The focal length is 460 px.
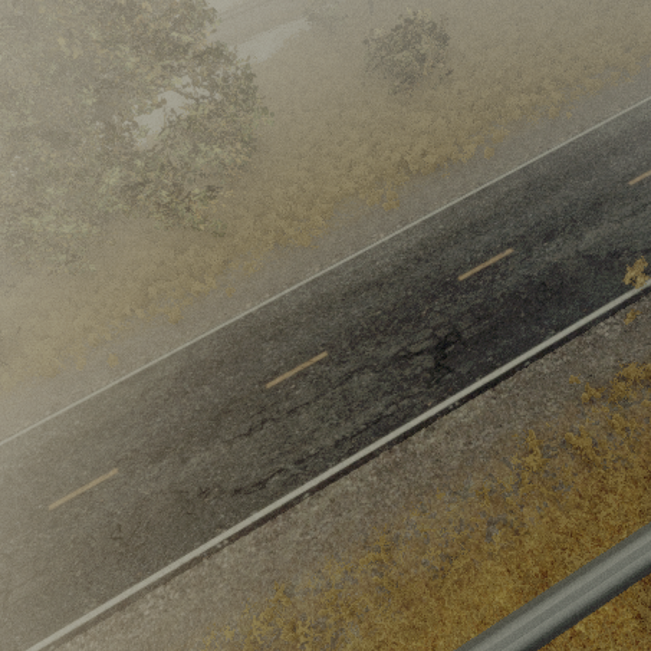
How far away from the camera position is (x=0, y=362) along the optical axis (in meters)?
19.9

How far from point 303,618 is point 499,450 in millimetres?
6393

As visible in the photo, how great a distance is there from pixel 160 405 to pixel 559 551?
12701 mm

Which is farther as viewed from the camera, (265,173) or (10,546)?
(265,173)

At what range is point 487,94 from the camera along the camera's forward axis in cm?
2144

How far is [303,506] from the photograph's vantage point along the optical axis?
1289 centimetres

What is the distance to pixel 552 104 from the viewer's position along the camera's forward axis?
65.7 feet

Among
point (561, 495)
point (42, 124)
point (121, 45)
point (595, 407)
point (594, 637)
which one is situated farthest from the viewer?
point (42, 124)

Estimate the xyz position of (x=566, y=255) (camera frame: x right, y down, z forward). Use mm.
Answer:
(8180, -2387, 14658)

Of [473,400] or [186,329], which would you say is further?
[186,329]

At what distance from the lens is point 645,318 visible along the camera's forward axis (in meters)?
12.8

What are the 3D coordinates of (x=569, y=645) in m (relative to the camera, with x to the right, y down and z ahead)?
(5.19, 6.77, 9.35)

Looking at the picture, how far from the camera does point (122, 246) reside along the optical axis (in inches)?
922

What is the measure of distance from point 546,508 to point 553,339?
4.87 meters

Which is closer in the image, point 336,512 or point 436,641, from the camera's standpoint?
point 436,641

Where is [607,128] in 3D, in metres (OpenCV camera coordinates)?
(11.72, -8.19, 17.73)

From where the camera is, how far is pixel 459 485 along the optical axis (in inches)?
468

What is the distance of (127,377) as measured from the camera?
17.7 meters

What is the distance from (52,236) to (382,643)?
19.3m

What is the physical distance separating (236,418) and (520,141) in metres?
16.3

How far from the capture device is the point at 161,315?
19359 mm

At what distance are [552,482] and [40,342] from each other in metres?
19.3

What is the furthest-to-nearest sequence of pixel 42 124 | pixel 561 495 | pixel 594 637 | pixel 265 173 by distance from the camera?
1. pixel 265 173
2. pixel 42 124
3. pixel 561 495
4. pixel 594 637
